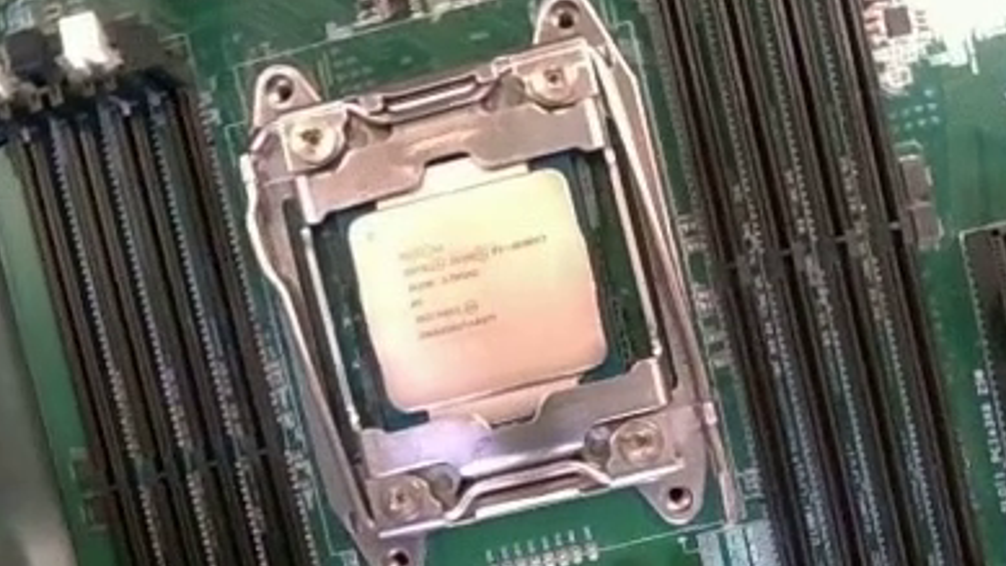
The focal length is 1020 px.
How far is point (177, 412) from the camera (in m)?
0.200
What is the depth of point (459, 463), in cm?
19.1
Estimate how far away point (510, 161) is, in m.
0.187
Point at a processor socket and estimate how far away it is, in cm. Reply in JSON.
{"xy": [466, 231], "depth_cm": 18.8}
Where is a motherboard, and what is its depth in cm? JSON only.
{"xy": [694, 239], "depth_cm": 19.1}
